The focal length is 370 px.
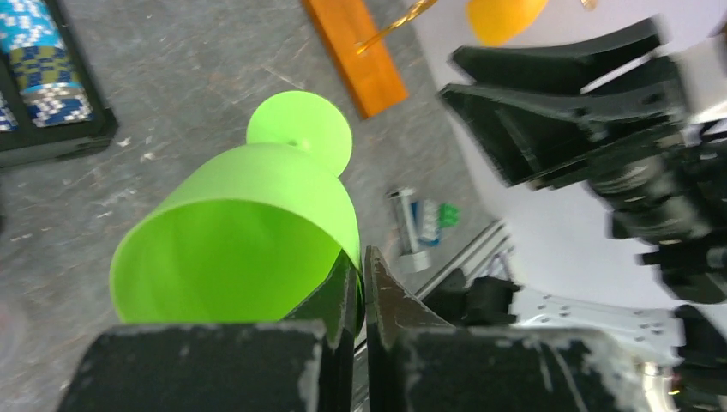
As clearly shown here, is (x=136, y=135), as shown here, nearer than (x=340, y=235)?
No

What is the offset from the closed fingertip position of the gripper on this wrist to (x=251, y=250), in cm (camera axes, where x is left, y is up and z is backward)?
(5.7, -0.3, -3.6)

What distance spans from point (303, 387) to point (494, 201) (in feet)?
2.816

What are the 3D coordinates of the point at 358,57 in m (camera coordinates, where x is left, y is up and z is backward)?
(0.017, 0.246, -0.609)

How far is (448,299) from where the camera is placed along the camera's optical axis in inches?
24.38

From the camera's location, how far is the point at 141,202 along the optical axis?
0.379 metres

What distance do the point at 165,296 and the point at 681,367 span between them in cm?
56.3

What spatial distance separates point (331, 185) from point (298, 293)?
6.1 centimetres

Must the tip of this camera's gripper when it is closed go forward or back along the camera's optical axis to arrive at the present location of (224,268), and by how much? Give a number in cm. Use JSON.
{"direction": "forward", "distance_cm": 2.6}

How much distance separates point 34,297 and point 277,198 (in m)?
0.333

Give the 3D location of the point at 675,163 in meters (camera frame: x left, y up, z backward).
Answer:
(-0.197, 0.028, -0.235)

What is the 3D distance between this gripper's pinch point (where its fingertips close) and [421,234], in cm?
47.3

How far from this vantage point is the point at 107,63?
38.1cm

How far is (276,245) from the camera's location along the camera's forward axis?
190mm

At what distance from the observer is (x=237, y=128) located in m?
0.465

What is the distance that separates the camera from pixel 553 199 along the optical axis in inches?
29.93

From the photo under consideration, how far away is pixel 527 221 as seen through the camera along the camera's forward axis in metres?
0.815

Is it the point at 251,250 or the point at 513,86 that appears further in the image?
the point at 513,86

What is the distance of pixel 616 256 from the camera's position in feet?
2.360

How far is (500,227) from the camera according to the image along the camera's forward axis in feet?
2.794

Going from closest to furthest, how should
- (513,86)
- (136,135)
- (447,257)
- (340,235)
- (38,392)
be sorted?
(340,235) < (513,86) < (38,392) < (136,135) < (447,257)

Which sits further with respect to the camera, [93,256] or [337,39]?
[337,39]

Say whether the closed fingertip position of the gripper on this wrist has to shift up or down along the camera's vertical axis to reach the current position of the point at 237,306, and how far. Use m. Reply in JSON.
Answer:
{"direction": "down", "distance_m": 0.027}

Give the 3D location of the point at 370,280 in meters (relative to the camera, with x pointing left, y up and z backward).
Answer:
(0.000, -0.020, -0.104)

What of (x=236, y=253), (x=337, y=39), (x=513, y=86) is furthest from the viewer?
(x=337, y=39)

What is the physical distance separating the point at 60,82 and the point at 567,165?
0.389m

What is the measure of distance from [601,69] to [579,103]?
47 millimetres
